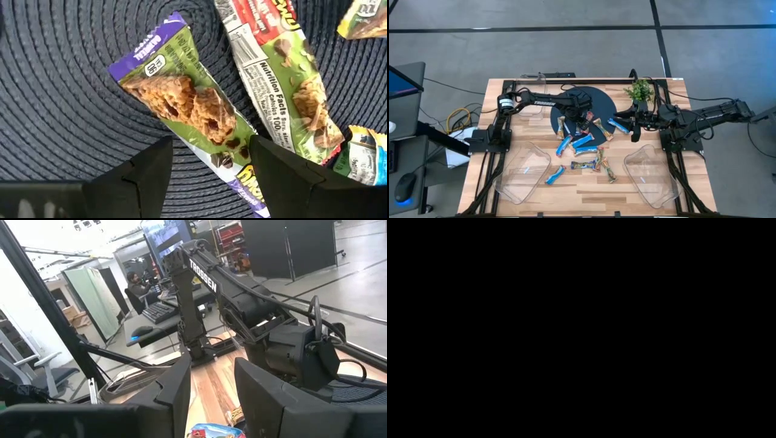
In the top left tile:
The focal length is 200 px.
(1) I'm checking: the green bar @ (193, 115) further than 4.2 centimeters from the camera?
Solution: yes
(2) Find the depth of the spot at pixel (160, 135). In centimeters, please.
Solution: 11.1 centimeters
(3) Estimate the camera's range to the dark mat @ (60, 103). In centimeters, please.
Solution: 9.9 centimeters
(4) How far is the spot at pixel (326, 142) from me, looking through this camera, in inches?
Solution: 3.9 inches
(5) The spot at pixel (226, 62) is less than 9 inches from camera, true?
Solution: yes
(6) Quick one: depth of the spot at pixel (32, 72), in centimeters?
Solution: 9.4 centimeters
